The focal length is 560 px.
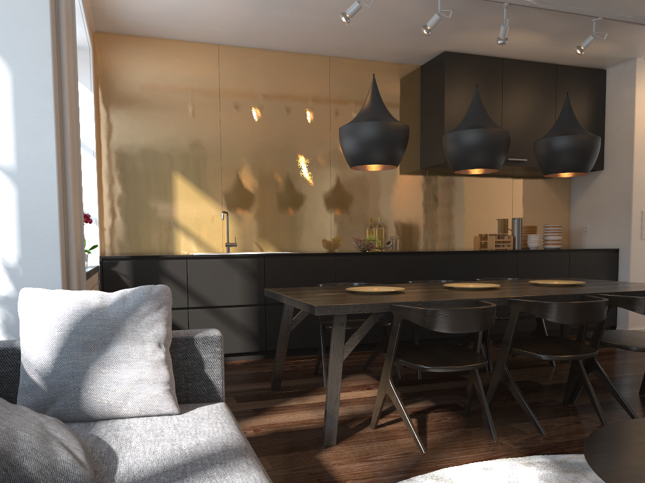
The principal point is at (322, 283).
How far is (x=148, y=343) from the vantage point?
70.7 inches

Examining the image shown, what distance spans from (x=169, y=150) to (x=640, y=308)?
3.91m

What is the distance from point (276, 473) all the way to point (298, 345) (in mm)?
2421

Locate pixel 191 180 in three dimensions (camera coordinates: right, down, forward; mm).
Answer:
(-1190, -935, 5072)

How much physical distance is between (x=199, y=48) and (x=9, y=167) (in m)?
3.37

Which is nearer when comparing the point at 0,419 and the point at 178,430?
the point at 0,419

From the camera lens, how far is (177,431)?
5.26ft

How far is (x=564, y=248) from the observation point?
6.47m

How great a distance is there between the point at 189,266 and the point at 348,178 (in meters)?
1.96

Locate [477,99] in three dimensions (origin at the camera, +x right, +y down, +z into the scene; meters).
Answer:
(0.96, -1.13, 3.43)

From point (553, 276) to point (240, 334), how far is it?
318 cm

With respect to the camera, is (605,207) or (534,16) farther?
(605,207)

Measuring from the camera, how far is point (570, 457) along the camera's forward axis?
247 cm

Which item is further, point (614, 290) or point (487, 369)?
point (487, 369)

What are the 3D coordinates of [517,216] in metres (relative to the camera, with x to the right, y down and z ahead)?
(2.18, -0.75, 6.23)

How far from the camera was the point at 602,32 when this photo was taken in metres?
4.87

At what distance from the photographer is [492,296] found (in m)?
2.97

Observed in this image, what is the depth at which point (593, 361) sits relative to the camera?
3191mm

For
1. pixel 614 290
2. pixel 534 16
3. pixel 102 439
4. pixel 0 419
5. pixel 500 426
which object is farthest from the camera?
pixel 534 16

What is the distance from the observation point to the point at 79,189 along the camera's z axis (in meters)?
2.99

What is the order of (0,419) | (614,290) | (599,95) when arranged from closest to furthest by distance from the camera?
1. (0,419)
2. (614,290)
3. (599,95)

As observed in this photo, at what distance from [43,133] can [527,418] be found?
272cm

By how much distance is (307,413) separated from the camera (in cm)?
318
